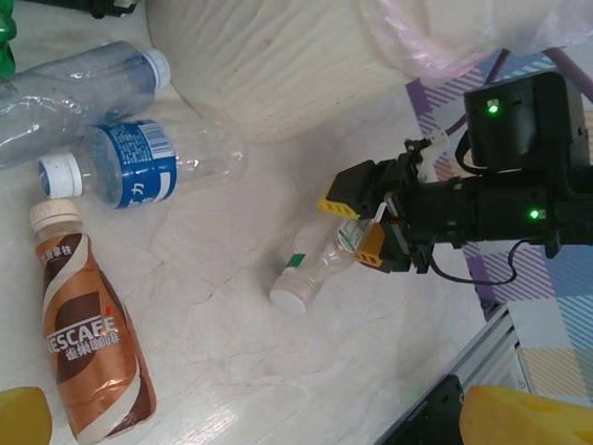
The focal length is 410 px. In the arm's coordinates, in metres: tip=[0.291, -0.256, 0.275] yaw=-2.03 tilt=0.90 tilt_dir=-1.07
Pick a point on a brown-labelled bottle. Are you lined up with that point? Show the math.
Brown-labelled bottle: at (90, 341)
Where the gripper would land if lowered straight down: (58, 377)
Gap right in the picture ≈ 0.014 m
Gap up in the picture ≈ 0.021 m
Picture right, in the arm's axes = (cos(yaw), sin(yaw)) = (cos(-2.03), sin(-2.03)) = (-0.443, -0.896)
Picture up, in the arm's axes = (-sin(yaw), cos(yaw)) = (0.896, -0.443)
Move = gap right * picture right + gap up * picture up = 0.014 * (-0.443, -0.896) + 0.021 * (0.896, -0.443) = (0.013, -0.022) m
New position = tip + move = (0.291, -0.256) + (0.013, -0.022) = (0.304, -0.278) m
Length of the move = sqrt(0.013^2 + (-0.022)^2) = 0.026 m
Lined up (within 0.02 m)? 0.026 >= 0.02, so no
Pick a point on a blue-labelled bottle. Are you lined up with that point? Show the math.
Blue-labelled bottle: at (147, 174)
Where the gripper would land if lowered straight down: (58, 377)
Gap right in the picture ≈ 0.042 m
Gap up in the picture ≈ 0.139 m
Picture right, in the arm's axes = (cos(yaw), sin(yaw)) = (cos(-2.03), sin(-2.03)) = (-0.443, -0.896)
Picture up, in the arm's axes = (-sin(yaw), cos(yaw)) = (0.896, -0.443)
Move = gap right * picture right + gap up * picture up = 0.042 * (-0.443, -0.896) + 0.139 * (0.896, -0.443) = (0.106, -0.099) m
New position = tip + move = (0.291, -0.256) + (0.106, -0.099) = (0.397, -0.355) m
Length of the move = sqrt(0.106^2 + (-0.099)^2) = 0.145 m
Lined up (within 0.02 m)? 0.145 >= 0.02, so no
